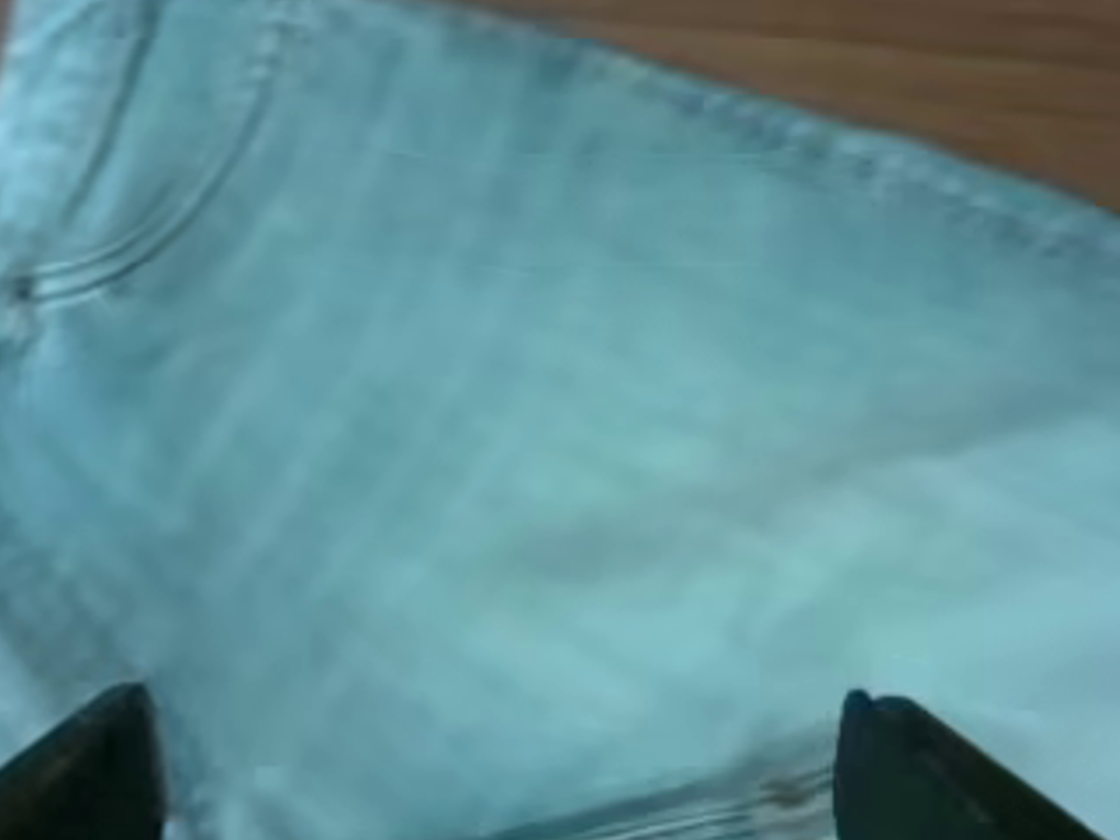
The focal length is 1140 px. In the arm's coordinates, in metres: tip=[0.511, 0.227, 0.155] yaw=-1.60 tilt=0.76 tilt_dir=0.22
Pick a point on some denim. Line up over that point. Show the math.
Denim: pixel (460, 397)
Where the gripper would land: (701, 710)
Error right in the image ≈ -0.057 m
Error up in the image ≈ 0.073 m
Image right, in the arm's axes = (cos(yaw), sin(yaw)) = (cos(-1.60), sin(-1.60)) = (-0.029, -1.000)
Image up, in the arm's axes = (-sin(yaw), cos(yaw)) = (1.000, -0.029)
Move = error right * image right + error up * image up = -0.057 * (-0.029, -1.000) + 0.073 * (1.000, -0.029) = (0.075, 0.055) m
Goal = tip + move = (0.511, 0.227) + (0.075, 0.055) = (0.586, 0.282) m
Length of the move = sqrt(0.075^2 + 0.055^2) = 0.093 m
Lined up before the move (within 0.02 m)? 0.093 >= 0.02, so no
